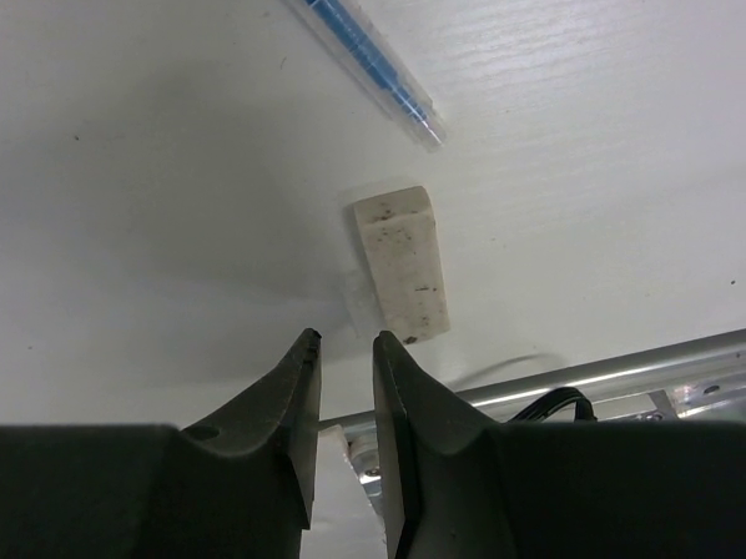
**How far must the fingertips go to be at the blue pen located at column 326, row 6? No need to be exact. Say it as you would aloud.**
four inches

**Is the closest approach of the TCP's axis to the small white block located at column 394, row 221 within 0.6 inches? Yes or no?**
no

